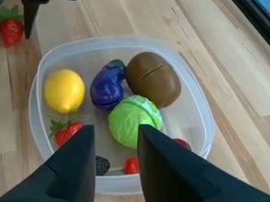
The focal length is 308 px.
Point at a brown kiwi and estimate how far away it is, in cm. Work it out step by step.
Position in the image: (153, 77)
Edge pixels: (132, 58), (174, 100)
Span in pixels = √((174 - 132)² + (100 - 58)²) = 59 px
Physical span ≈ 6.4 cm
Distance from the camera = focal length · physical span / span in pixels = 308 · 6.4 / 59 = 33.4 cm
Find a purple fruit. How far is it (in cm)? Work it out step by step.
Position in the image: (108, 84)
Edge pixels: (91, 83), (122, 86)
Span in pixels = √((122 - 91)² + (86 - 83)²) = 31 px
Physical span ≈ 3.3 cm
Distance from the camera = focal length · physical span / span in pixels = 308 · 3.3 / 31 = 32.8 cm
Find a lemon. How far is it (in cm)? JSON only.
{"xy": [63, 90], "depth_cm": 31.1}
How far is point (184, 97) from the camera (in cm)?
36.8
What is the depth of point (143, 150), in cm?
9.5
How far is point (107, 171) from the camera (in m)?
0.30
